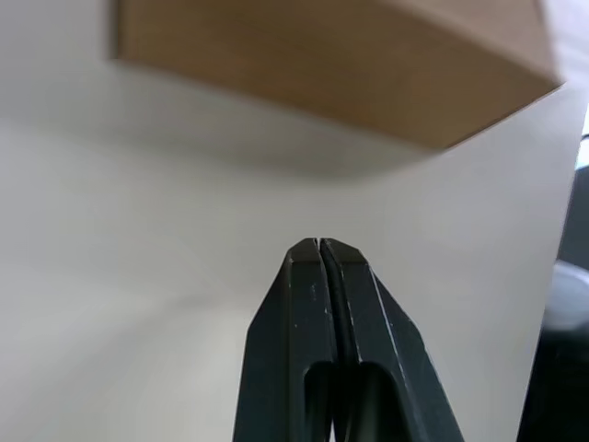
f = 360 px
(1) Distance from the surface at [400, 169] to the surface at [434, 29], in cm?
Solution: 6.6 cm
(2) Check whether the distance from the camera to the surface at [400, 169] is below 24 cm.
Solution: yes
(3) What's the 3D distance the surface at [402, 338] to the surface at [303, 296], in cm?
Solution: 1.9 cm
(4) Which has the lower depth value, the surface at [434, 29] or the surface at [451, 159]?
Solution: the surface at [434, 29]
